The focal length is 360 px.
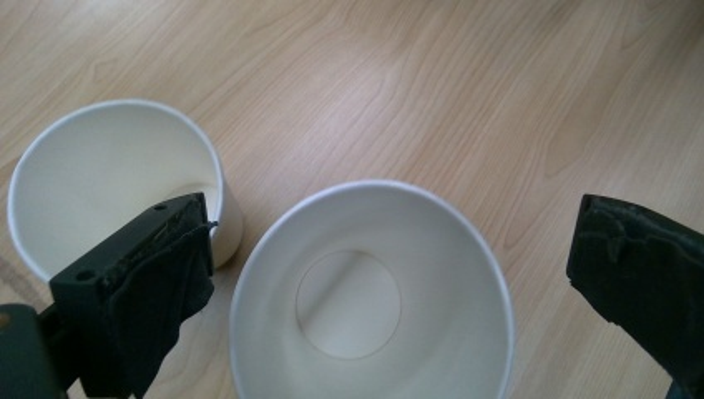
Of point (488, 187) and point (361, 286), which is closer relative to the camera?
point (361, 286)

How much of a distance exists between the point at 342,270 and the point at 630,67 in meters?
0.263

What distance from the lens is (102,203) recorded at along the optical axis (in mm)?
165

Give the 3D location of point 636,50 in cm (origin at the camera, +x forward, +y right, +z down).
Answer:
(27.3, 21.8, -11.4)

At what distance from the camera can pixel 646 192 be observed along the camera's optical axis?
9.70 inches

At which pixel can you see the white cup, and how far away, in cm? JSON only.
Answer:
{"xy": [108, 175], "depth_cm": 16.4}

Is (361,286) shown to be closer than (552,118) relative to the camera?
Yes

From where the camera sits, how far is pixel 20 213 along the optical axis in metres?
0.130

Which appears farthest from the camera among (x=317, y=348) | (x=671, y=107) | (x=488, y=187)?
(x=671, y=107)

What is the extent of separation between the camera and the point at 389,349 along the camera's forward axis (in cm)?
20.1

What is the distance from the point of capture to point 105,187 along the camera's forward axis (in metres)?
0.165

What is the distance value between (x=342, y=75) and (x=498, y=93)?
0.111m

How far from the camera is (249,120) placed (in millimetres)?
236

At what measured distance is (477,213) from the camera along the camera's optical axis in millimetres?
233

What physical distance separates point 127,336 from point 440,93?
23.6 cm

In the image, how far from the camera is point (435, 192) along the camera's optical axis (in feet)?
0.769

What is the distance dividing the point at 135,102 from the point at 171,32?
0.461 ft

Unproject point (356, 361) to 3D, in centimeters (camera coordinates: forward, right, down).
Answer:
(20.5, 0.2, 9.2)
